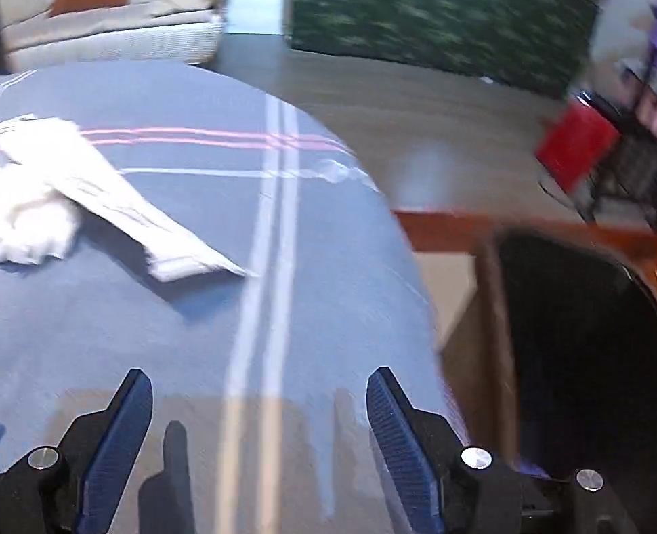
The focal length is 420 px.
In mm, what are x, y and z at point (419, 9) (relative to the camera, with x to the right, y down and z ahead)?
(509, -1290, 1797)

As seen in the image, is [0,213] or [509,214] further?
[509,214]

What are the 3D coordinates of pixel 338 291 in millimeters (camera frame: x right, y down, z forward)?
(5, 11, 193)

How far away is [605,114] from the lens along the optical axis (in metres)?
1.168

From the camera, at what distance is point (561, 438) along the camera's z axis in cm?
35.9

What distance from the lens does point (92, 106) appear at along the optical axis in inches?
11.98

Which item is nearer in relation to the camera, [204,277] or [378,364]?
[378,364]

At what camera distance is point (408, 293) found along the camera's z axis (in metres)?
0.203

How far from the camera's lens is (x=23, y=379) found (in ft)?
0.442

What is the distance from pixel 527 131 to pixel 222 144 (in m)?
1.769

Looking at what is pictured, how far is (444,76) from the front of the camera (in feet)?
6.423

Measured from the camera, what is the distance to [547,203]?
1.246 metres

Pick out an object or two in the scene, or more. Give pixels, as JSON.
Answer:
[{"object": "folded paper", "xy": [118, 193]}]

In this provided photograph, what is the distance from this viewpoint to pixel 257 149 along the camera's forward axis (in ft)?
0.896

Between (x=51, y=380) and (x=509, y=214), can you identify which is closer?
(x=51, y=380)

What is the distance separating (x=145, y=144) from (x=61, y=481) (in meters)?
0.257

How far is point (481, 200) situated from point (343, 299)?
1122 millimetres

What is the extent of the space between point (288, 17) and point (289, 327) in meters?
2.067
